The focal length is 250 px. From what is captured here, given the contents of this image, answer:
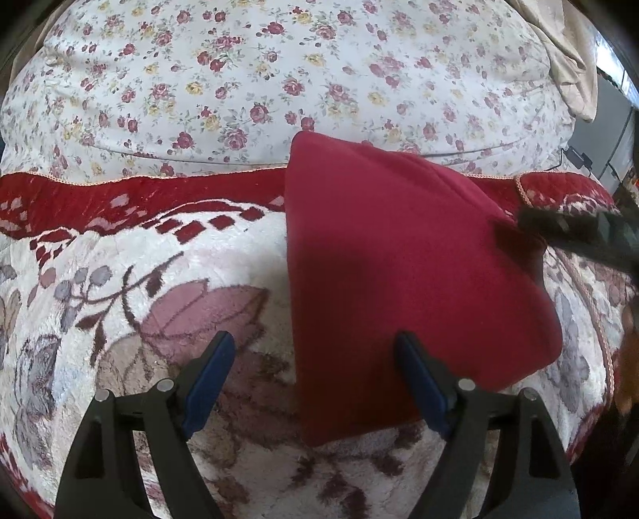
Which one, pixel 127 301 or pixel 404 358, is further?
pixel 127 301

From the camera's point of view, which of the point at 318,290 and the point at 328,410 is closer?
the point at 328,410

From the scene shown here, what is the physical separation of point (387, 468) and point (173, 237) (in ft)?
0.80

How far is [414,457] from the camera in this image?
0.343 ft

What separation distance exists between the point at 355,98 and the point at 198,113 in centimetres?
21.9

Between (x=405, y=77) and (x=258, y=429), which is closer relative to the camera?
(x=258, y=429)

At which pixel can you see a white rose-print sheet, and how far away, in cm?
(260,79), 25.4 cm

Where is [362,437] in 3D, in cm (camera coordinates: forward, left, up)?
(11.2, -2.6, -9.5)

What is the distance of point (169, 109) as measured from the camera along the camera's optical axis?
244 millimetres

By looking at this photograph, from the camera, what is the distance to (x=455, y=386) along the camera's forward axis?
6.7 cm

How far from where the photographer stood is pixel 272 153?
12.19 inches

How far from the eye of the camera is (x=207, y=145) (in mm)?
283

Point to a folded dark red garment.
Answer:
(399, 259)

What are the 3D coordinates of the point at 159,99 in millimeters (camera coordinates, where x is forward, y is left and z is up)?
(234, 222, 239)

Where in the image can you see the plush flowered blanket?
(120, 300)

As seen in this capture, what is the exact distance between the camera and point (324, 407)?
0.10 m

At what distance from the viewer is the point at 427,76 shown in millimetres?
288

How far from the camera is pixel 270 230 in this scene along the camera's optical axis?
21.4 centimetres

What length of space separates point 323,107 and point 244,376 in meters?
0.33

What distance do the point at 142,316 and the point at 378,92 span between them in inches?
15.36
